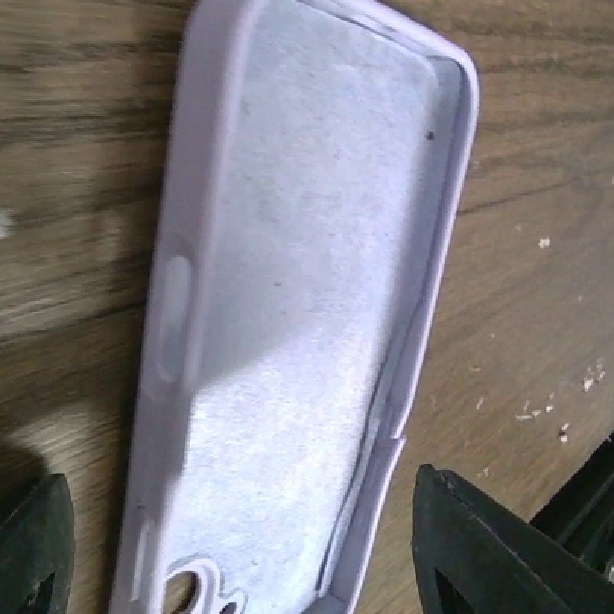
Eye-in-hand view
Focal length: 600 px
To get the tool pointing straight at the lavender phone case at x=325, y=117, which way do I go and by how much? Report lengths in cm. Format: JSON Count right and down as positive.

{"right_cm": 1.5, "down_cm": -5.4}

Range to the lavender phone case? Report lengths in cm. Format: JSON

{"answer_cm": 11.0}

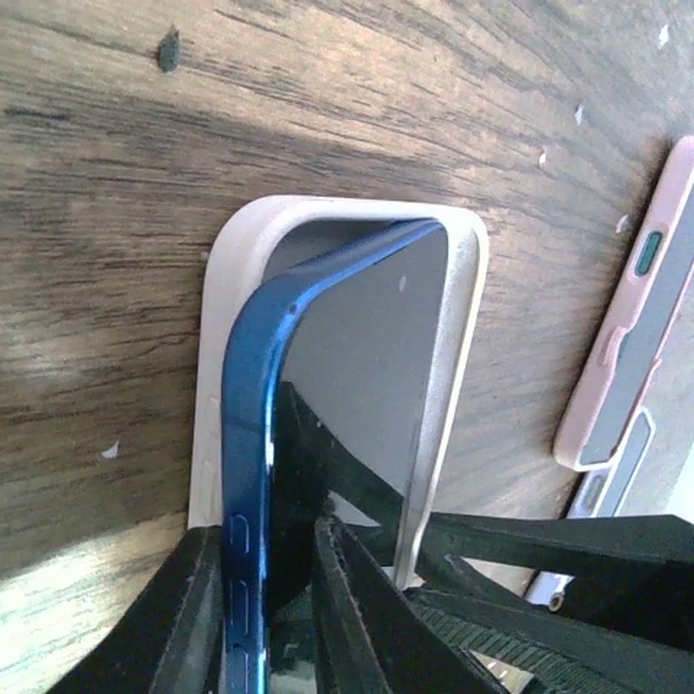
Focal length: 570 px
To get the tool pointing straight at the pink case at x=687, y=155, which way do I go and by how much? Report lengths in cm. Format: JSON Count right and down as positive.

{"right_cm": 17.2, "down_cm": -4.8}

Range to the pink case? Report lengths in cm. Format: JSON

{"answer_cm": 22.9}

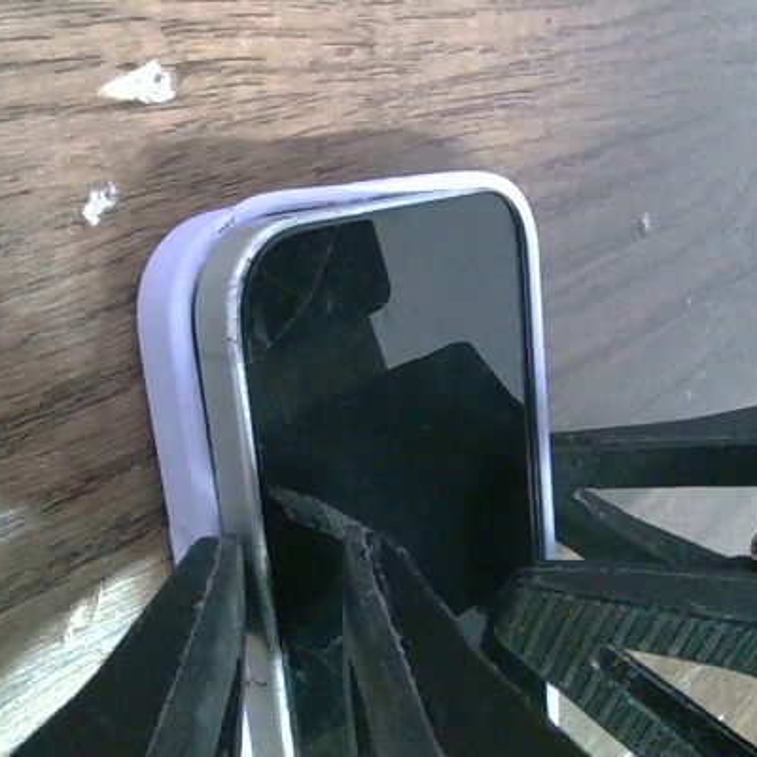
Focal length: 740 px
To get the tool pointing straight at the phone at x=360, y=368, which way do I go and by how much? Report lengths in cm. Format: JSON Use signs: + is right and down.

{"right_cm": 0.9, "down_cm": -2.1}

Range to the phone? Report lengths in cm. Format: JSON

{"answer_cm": 10.3}

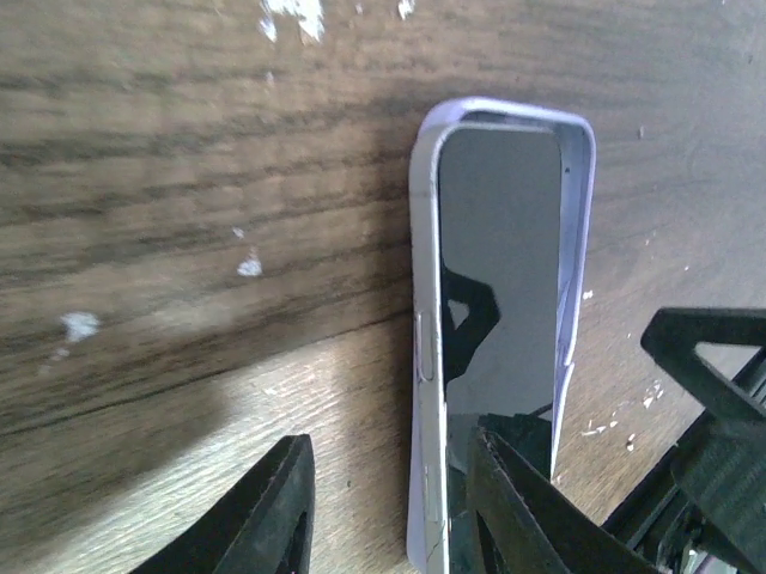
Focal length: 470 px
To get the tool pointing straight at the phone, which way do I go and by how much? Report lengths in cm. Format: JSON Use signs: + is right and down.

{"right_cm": 2.5, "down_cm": -4.9}

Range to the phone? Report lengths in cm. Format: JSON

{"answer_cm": 11.7}

